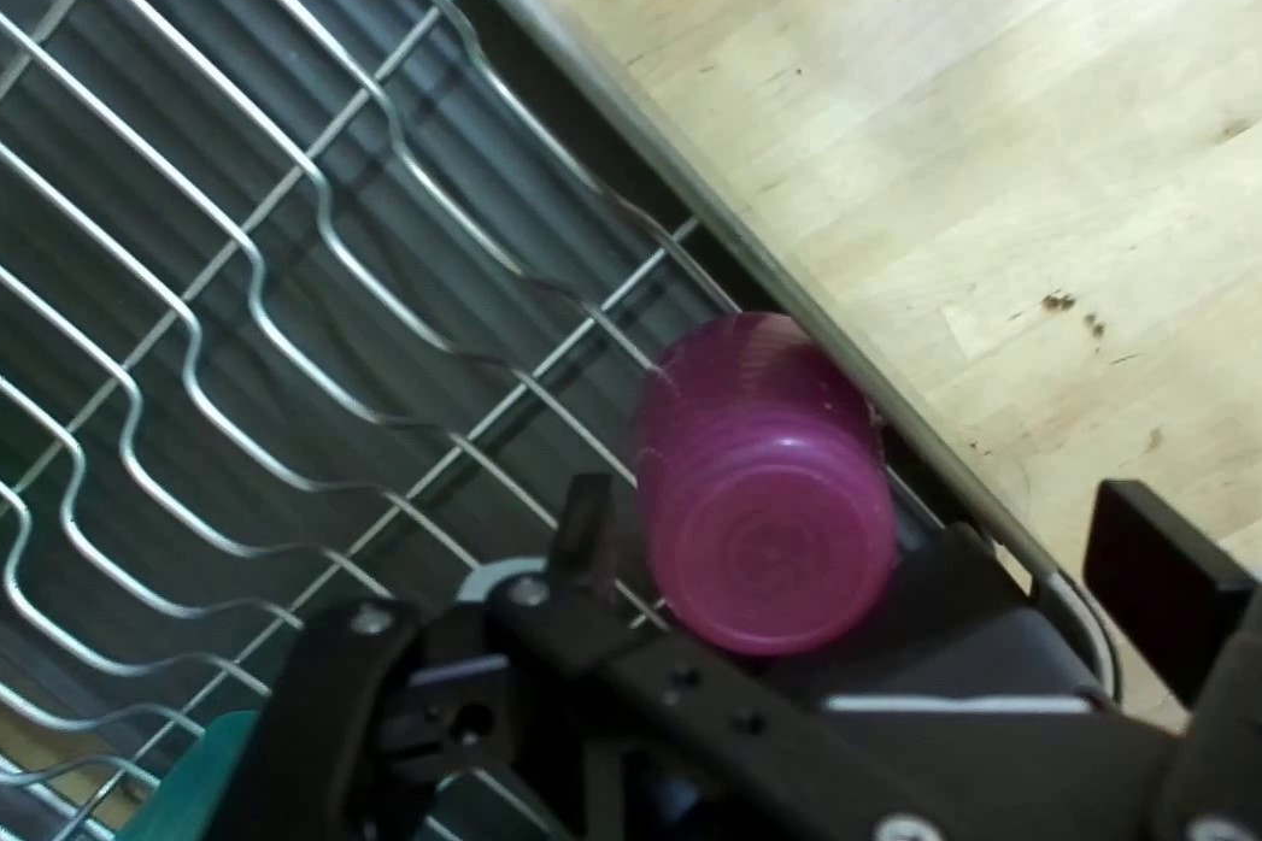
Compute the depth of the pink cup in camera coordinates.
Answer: 19.5cm or so.
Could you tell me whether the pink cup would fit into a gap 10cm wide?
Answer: yes
